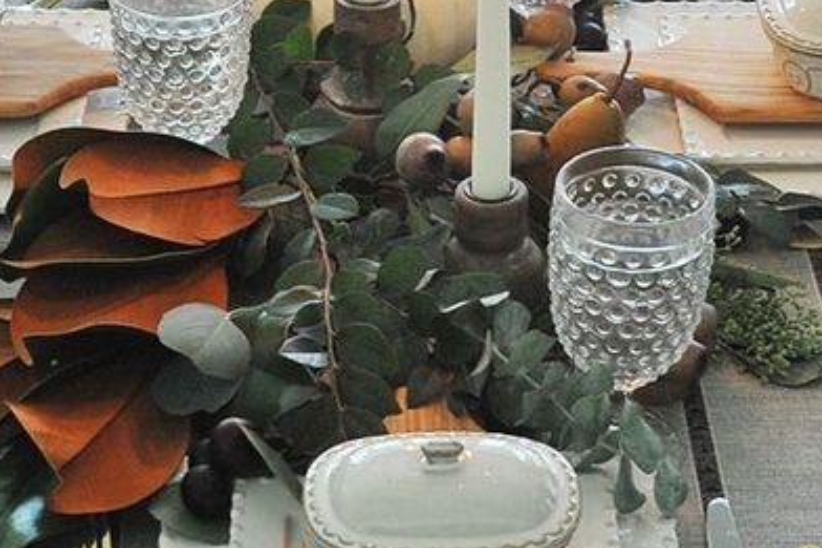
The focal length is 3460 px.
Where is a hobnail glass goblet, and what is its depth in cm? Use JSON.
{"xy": [630, 259], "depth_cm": 185.5}
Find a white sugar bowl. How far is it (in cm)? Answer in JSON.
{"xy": [439, 519], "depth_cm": 170.5}
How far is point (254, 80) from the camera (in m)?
2.165
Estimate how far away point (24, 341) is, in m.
1.914
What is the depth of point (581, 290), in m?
1.872
